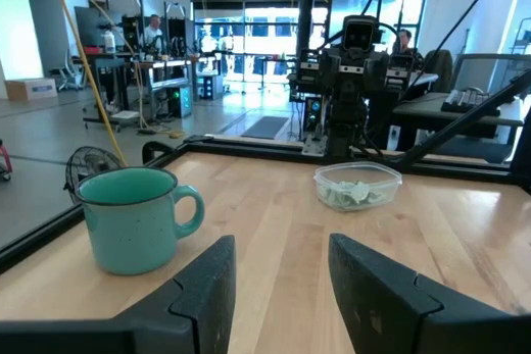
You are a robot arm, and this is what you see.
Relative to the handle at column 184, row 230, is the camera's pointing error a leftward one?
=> No.
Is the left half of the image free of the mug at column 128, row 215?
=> No.
